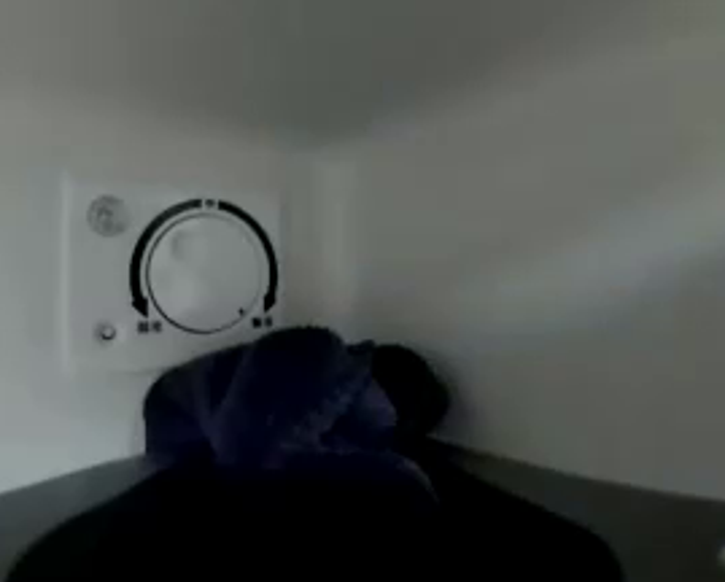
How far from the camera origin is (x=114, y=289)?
9.2 centimetres

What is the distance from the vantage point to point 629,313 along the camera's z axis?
0.082 meters

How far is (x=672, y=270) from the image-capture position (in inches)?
2.96

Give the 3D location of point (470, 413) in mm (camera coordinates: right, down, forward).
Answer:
(30, 34, 113)

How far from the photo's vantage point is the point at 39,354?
79mm

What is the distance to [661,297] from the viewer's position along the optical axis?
77 mm

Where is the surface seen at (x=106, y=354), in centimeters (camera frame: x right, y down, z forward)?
(-6.3, 1.7, 9.0)

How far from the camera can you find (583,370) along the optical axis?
8.9cm

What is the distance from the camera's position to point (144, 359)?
0.096 meters

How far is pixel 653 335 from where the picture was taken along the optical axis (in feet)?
0.258

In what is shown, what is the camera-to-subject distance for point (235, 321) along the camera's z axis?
0.374 ft
